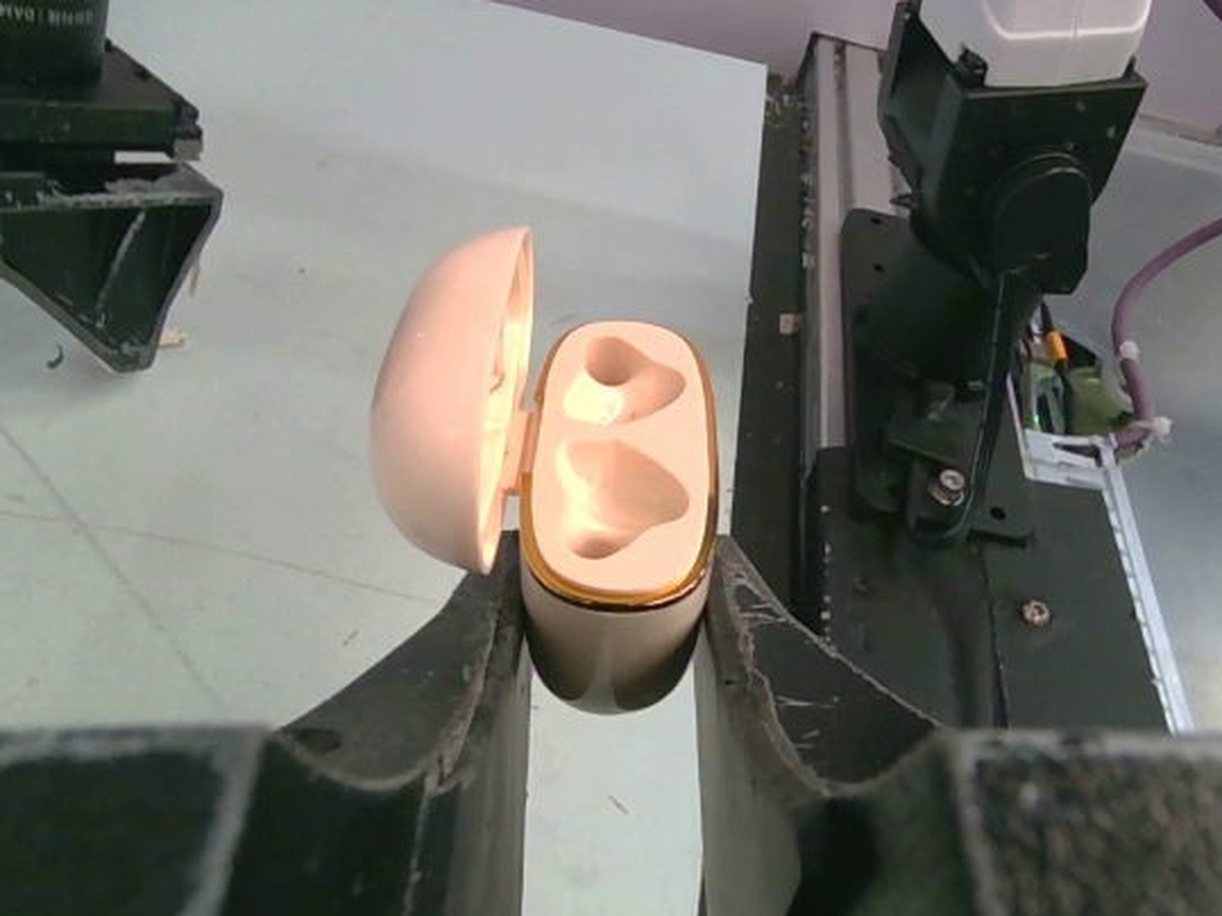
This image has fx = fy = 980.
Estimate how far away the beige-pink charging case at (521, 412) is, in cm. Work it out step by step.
Real span ~ 4.8 cm
Opposite edges: (410, 294), (701, 603)
Span in the image = sqrt((701 - 410)**2 + (603 - 294)**2) = 424 px
Depth = focal length * real span / span in the image = 980 * 4.8 / 424 = 11.1 cm
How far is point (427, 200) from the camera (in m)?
0.45
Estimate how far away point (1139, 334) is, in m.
0.48
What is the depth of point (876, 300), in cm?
41.2
